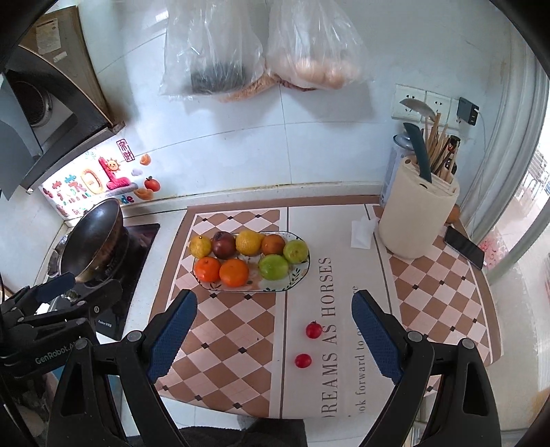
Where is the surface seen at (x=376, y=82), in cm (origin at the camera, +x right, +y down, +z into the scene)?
(22.8, -33.3, 33.9)

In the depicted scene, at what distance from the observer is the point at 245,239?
1.549 feet

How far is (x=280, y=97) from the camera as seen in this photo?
39.9 centimetres

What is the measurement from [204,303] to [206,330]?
0.07 meters

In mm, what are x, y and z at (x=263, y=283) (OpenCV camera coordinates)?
(-23, 109, 454)

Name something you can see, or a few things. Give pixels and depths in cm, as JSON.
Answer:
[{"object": "holder", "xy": [418, 220], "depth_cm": 35.7}]

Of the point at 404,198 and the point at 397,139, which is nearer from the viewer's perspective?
the point at 404,198

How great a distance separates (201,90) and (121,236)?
457mm

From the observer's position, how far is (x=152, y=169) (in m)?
0.55

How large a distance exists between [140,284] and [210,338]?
0.908 feet

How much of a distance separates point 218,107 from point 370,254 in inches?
19.65

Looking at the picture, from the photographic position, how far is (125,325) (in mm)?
425

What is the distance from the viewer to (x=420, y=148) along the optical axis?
29.5 centimetres

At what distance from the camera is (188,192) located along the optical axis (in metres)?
0.63

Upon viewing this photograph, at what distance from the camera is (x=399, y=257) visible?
45.2 centimetres

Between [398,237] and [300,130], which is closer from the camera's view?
[398,237]

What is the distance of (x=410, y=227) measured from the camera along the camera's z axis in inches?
15.00

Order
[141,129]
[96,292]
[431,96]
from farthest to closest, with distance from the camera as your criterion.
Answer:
[141,129], [431,96], [96,292]
